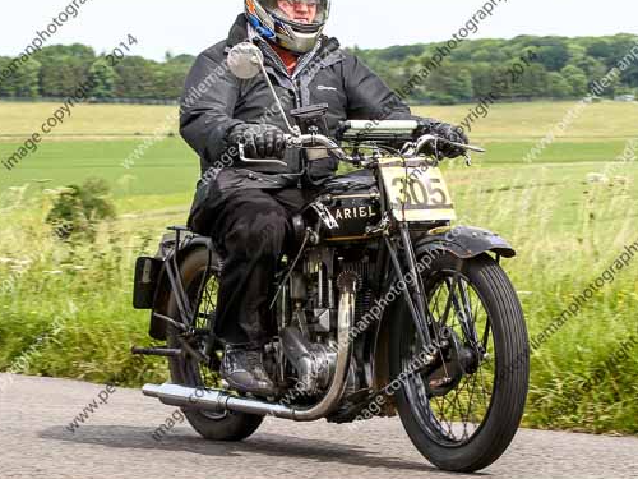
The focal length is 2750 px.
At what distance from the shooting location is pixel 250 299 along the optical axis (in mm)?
12963

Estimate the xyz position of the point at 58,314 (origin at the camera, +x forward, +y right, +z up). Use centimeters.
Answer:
(2090, -198, -57)

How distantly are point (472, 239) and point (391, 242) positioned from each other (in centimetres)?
69

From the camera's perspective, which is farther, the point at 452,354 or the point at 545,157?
the point at 545,157

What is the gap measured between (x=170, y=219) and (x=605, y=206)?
23519 millimetres

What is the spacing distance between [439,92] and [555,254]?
20.6 meters

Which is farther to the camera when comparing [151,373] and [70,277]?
[70,277]

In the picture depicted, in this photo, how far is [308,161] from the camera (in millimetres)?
13196

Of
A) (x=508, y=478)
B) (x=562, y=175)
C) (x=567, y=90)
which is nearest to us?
(x=508, y=478)

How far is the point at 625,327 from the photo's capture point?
664 inches

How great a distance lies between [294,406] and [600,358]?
140 inches

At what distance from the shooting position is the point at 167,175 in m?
79.6

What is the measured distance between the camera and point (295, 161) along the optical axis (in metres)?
13.3

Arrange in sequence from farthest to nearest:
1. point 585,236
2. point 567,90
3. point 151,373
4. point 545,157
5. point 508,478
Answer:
point 545,157 > point 567,90 > point 585,236 > point 151,373 > point 508,478

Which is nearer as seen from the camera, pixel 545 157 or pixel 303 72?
pixel 303 72

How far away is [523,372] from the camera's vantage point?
1098 centimetres

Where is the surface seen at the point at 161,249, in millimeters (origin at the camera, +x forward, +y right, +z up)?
(14917, -854, -55)

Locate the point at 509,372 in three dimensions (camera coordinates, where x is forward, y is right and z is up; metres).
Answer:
(10.96, 0.76, -0.53)

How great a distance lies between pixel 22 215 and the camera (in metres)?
29.9

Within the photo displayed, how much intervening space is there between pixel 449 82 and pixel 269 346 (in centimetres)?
2987

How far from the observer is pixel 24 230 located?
2914cm

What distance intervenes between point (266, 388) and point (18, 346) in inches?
317

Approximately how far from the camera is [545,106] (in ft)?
189
